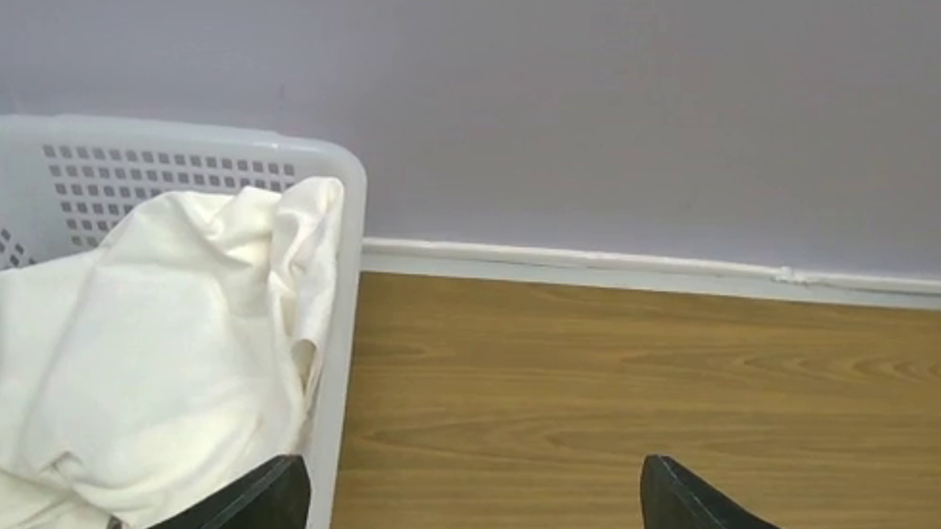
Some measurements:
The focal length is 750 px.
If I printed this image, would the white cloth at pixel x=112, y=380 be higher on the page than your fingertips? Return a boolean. true
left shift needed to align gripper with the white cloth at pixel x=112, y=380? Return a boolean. true
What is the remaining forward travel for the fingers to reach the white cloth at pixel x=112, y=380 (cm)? 21.6
